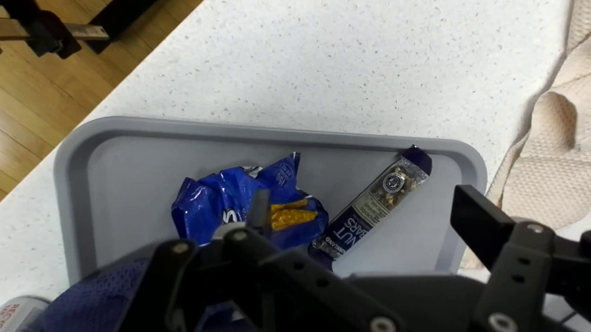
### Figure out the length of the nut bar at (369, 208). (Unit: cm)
approx. 14.2 centimeters

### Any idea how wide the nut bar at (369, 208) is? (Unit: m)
approx. 0.034 meters

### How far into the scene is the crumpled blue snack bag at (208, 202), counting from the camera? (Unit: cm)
approx. 28.2 centimeters

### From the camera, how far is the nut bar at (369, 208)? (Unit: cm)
approx. 33.8 centimeters

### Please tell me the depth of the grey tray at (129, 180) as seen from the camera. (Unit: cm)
approx. 31.0 centimeters

